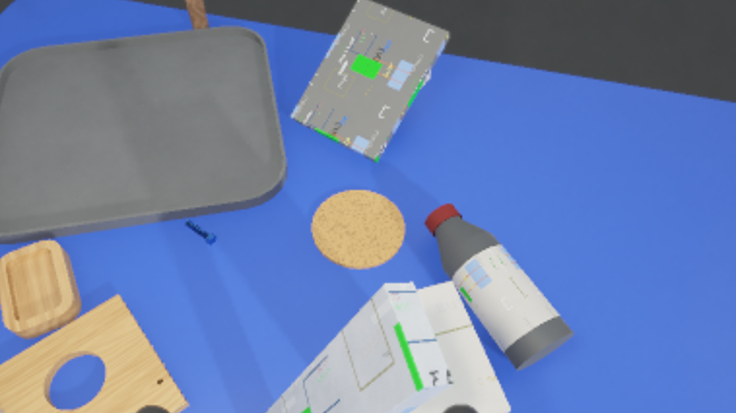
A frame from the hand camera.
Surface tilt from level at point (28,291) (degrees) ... 0°
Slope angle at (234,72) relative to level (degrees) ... 0°
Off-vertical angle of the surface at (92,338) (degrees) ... 90°
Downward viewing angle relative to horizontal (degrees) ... 53°
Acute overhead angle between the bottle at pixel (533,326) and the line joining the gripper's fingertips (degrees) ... 63°
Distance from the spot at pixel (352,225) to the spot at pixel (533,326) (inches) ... 7.0 inches
